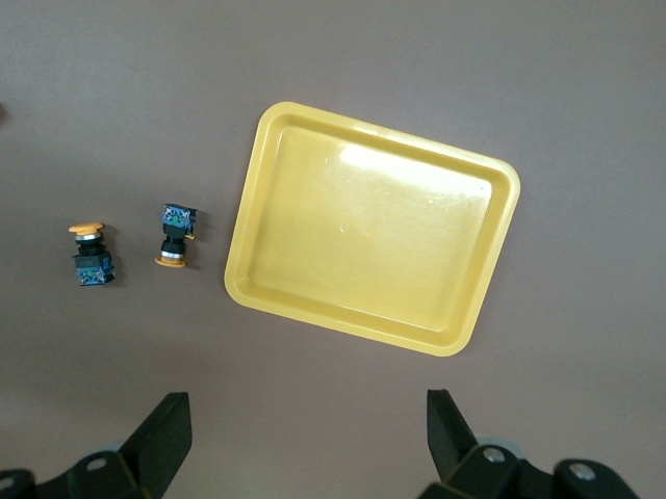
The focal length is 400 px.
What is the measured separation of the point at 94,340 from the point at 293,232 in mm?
330

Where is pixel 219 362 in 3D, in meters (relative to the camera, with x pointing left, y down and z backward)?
(0.166, 0.158, -0.572)

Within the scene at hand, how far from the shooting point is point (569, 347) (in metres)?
0.554

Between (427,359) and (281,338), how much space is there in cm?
20.6

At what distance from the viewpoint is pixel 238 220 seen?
508mm

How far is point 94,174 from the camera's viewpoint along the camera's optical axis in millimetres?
531

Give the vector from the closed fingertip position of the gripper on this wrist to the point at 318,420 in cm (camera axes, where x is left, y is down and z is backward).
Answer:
(1.3, 18.6, -41.9)

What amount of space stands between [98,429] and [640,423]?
2.593 feet

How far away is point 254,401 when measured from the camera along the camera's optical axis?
0.581m

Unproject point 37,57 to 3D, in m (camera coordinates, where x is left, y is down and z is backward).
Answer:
(0.377, -0.246, -0.506)

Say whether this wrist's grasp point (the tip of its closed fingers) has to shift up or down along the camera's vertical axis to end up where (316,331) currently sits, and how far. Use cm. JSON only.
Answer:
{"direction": "down", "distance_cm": 5.1}

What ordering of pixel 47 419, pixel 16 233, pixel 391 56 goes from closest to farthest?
pixel 391 56 < pixel 16 233 < pixel 47 419

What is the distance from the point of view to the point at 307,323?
558mm

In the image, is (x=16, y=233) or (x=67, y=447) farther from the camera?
(x=67, y=447)

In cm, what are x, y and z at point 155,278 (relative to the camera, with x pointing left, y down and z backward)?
(24.8, 3.7, -55.4)

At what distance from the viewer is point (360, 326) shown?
530 mm

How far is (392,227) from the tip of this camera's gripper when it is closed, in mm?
389

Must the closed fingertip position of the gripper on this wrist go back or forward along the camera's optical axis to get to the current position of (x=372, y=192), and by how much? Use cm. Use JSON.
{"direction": "forward", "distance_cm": 36.1}

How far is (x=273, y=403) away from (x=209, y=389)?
94mm

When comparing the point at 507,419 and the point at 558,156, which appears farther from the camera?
the point at 507,419

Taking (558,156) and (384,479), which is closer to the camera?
(558,156)

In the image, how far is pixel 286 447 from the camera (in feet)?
1.941

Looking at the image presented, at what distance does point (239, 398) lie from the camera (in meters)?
0.580

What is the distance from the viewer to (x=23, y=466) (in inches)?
23.92

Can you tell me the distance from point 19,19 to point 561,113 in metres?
0.687

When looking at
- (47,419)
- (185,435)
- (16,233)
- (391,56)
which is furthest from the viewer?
(47,419)

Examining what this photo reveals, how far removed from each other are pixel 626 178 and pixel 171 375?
26.50 inches
